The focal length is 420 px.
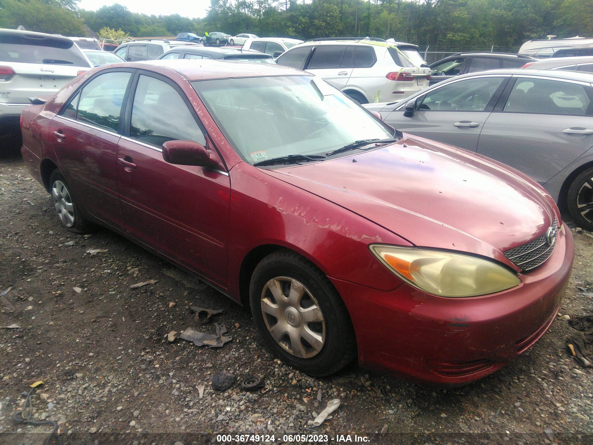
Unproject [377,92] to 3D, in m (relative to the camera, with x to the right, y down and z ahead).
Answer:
(1.57, -2.53, 8.15)

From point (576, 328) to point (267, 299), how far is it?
2.03 m

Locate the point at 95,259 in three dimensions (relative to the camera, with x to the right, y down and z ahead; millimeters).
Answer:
(-1830, 332, 3818)

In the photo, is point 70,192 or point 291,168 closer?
point 291,168

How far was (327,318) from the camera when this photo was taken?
2084mm

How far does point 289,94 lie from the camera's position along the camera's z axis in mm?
3176

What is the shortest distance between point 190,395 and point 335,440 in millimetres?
818

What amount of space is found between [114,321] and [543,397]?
2.67 meters

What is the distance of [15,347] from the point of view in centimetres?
266

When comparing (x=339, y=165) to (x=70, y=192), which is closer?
(x=339, y=165)

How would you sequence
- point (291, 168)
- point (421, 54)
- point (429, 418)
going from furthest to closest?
point (421, 54), point (291, 168), point (429, 418)

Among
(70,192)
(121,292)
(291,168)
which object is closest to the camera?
(291,168)

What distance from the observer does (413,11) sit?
3781 centimetres

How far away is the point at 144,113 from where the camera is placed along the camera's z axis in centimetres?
313

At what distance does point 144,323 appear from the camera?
2.91 metres

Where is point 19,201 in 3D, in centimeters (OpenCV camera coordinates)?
(-339, -25, 513)

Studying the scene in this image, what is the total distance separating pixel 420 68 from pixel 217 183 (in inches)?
285

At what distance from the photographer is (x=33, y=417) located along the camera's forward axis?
2.14 metres

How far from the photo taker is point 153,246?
321 centimetres

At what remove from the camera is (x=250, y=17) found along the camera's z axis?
186ft

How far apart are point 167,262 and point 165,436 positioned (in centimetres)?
187

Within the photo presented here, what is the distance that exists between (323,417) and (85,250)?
293cm
